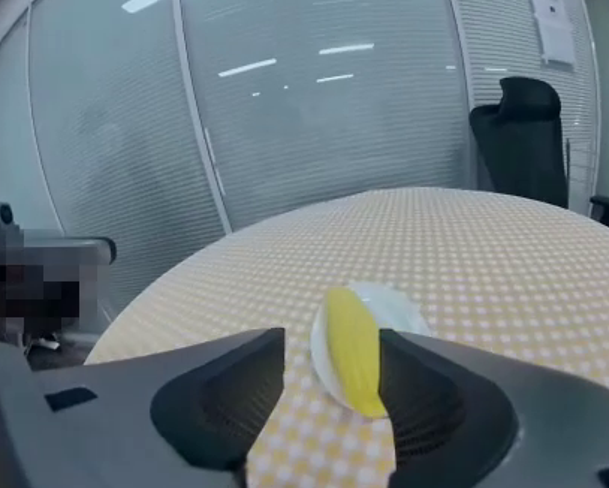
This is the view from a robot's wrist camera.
What's the z-distance of the yellow corn cob at (350, 346) from the camera in cm? Answer: 19.8cm
What's the z-distance of the small white plate at (401, 316) from the camera in cm? Answer: 24.4cm
What's the z-distance of the black office chair at (521, 145) from the camera in cm? Answer: 58.2cm
What's the z-distance of the spot at pixel (310, 386) from the camera in cm? Answer: 20.6cm
What's the z-distance of the spot at pixel (229, 166) from the camera in cm? Answer: 83.4cm
What's the z-distance of the spot at pixel (455, 304) from the camera in cm? Answer: 24.2cm
Please compute the straight-line distance between the yellow corn cob at (350, 346) and the black office chair at (521, 145). Give it in cm. Answer: 96.8cm
